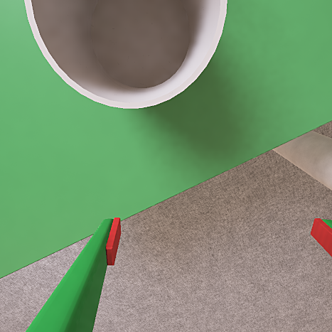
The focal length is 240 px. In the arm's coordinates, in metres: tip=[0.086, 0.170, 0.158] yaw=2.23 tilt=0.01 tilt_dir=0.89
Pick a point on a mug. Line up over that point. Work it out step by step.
Mug: at (127, 42)
Going straight down, the gripper lands at: (180, 132)
Offset right in the picture ≈ -0.049 m
Offset up in the picture ≈ 0.080 m
Picture right, in the arm's axes = (cos(yaw), sin(yaw)) = (cos(2.23), sin(2.23)) = (-0.612, 0.790)
Picture up, in the arm's axes = (-sin(yaw), cos(yaw)) = (-0.790, -0.612)
Move = offset right × picture right + offset up × picture up = -0.049 × (-0.612, 0.790) + 0.080 × (-0.790, -0.612) = (-0.033, -0.088) m
Goal = tip + move = (0.086, 0.170) + (-0.033, -0.088) = (0.053, 0.082) m
Length of the move = √((-0.033)² + (-0.088)²) = 0.094 m
Lined up before moving (within 0.02 m)? 0.094 ≥ 0.02, so no
